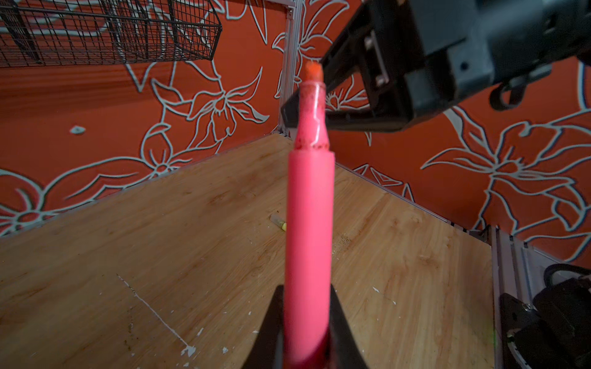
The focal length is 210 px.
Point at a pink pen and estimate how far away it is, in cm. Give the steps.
Pixel: (310, 171)
Endpoints: (286, 214), (332, 216)
Apparent size = sqrt((332 - 286)^2 + (216 - 214)^2) = 46 px
Actual size ≈ 1.4 cm
Depth = focal length * actual size / apparent size = 210 * 1.4 / 46 = 6.4 cm
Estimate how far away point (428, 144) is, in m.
0.58
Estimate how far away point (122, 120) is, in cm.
44.0
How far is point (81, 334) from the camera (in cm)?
27.0
